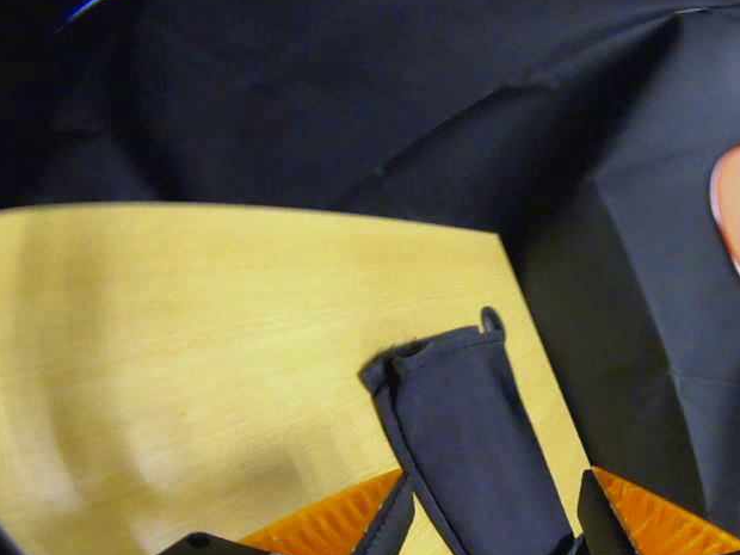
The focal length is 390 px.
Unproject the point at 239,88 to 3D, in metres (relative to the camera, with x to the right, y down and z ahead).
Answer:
(-0.256, -0.358, 0.554)

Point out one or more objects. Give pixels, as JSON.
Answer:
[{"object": "jeans", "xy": [469, 458]}]

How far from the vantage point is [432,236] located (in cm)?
52.1

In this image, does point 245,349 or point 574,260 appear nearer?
point 245,349

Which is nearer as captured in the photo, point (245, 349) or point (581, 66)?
point (245, 349)

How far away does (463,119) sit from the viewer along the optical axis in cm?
61.6

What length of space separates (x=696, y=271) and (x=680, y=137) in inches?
9.79

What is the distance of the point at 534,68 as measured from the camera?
0.518 metres

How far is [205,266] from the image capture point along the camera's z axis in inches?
11.94

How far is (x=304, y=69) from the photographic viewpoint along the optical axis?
0.536 metres

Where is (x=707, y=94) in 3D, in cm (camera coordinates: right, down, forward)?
(47.9, -37.3, 36.7)

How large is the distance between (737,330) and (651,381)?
167 mm

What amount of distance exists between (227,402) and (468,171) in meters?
0.569

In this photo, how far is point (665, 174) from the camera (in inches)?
16.96

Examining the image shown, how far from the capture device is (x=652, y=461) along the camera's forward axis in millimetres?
419

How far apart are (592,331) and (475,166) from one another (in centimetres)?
38.1

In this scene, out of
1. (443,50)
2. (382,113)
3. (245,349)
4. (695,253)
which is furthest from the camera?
(382,113)

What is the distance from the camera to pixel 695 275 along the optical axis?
401 mm
